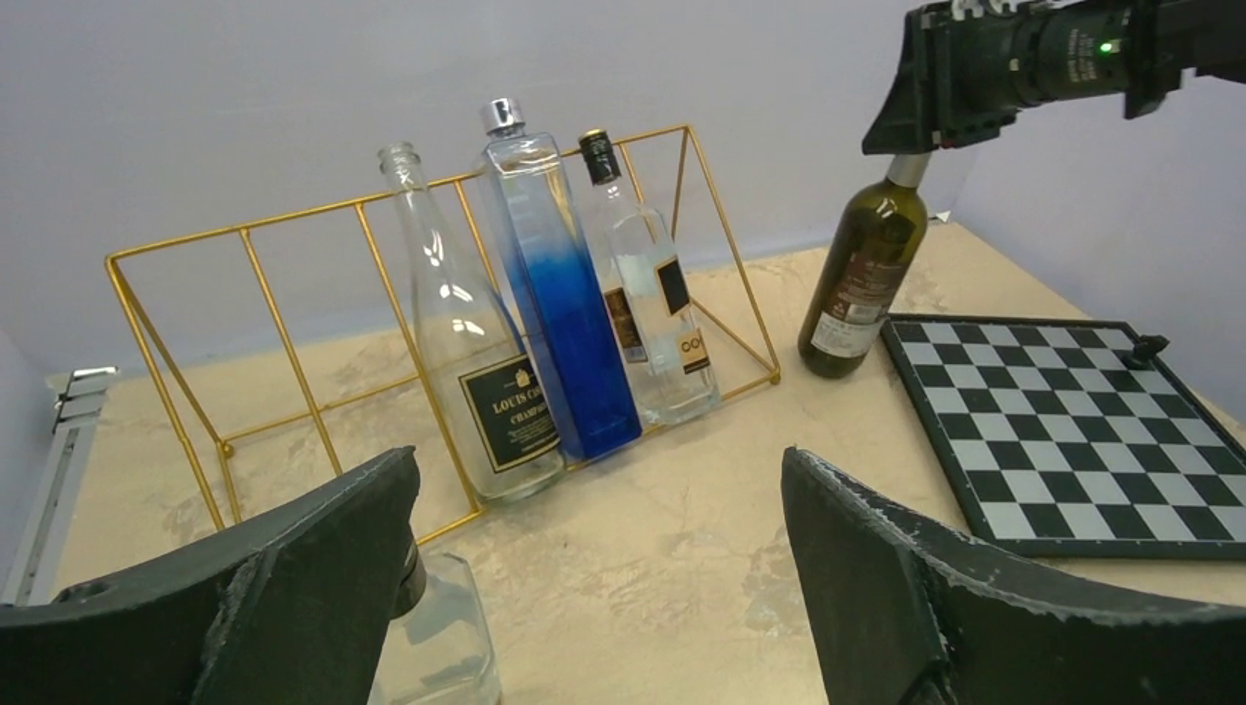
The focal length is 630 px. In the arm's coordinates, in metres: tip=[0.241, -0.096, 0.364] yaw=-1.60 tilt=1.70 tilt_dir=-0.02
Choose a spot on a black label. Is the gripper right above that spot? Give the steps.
Black label: pixel (504, 392)
Spot straight below the gripper: below the picture
Offset right in the picture ≈ -0.078 m
Offset up in the picture ≈ 0.256 m
Picture right, in the arm's axes = (cos(yaw), sin(yaw)) = (cos(-1.60), sin(-1.60)) = (-0.029, -1.000)
Picture up, in the arm's axes = (-sin(yaw), cos(yaw)) = (1.000, -0.029)
Move = offset right * picture right + offset up * picture up = -0.078 * (-0.029, -1.000) + 0.256 * (1.000, -0.029) = (0.258, 0.071) m
Goal = tip + move = (0.241, -0.096) + (0.258, 0.071) = (0.499, -0.025) m
Length of the move = sqrt(0.258^2 + 0.071^2) = 0.268 m
Lined up (within 0.02 m)? 0.268 >= 0.02, so no
